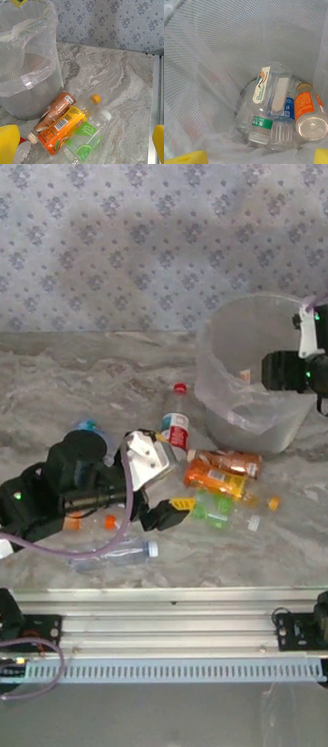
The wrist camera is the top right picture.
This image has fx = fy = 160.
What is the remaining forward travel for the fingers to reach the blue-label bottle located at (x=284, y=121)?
Around 21.6cm.
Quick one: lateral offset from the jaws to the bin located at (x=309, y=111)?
8.5cm right.
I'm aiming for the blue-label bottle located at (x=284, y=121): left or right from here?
Right.
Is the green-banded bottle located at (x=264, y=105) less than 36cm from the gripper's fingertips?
Yes.
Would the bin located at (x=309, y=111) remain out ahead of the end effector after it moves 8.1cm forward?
Yes.
